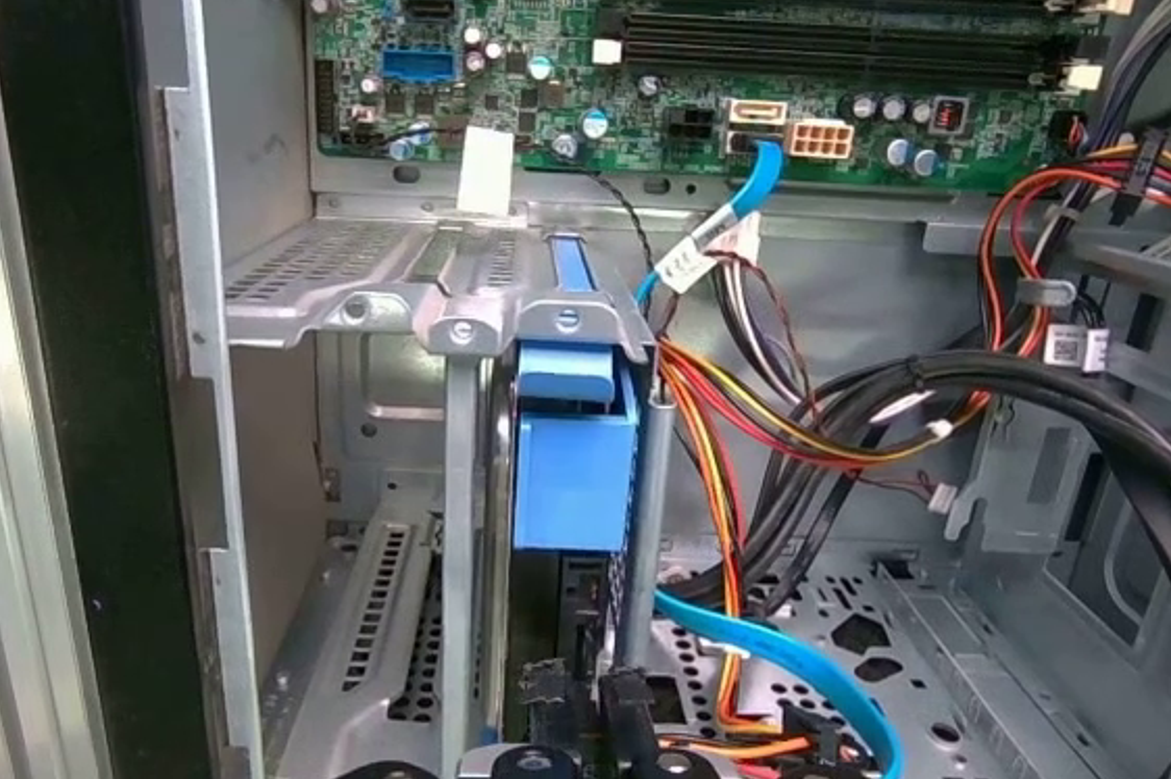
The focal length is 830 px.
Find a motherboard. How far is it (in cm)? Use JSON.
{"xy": [903, 36], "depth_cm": 25.5}
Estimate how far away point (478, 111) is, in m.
0.266
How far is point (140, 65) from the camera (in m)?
0.117
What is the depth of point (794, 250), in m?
0.295
